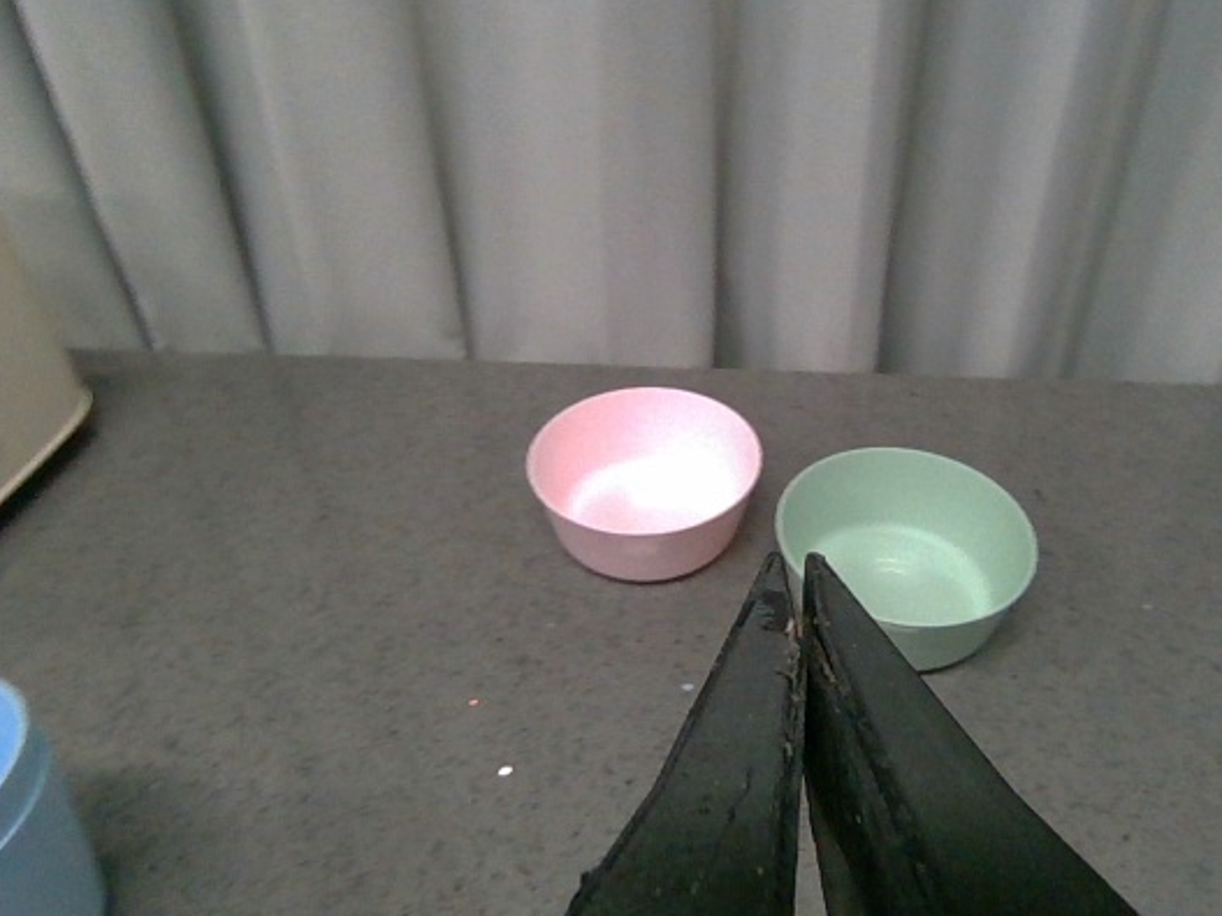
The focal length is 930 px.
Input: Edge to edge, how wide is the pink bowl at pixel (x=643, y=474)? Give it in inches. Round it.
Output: 4 inches.
